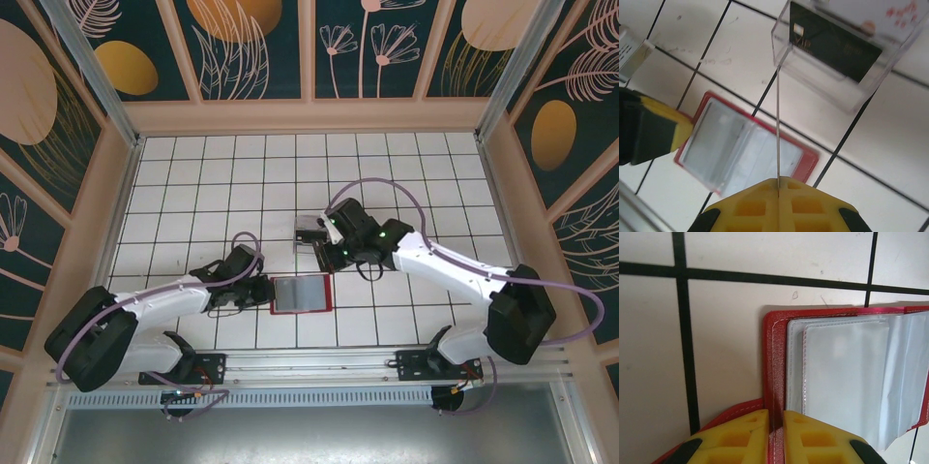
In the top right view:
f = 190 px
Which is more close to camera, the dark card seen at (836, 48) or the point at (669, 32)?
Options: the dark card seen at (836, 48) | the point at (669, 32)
the dark card seen at (836, 48)

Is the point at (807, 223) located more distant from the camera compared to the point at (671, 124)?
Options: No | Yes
No

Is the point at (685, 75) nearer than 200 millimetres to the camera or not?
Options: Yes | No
No

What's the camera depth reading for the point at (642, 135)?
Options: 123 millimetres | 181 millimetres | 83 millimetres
181 millimetres

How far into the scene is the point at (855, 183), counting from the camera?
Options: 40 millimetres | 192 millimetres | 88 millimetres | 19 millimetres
192 millimetres

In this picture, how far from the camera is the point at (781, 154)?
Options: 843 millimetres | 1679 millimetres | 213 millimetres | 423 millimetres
213 millimetres

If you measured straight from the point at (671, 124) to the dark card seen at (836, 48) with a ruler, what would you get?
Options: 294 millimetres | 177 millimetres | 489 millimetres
177 millimetres

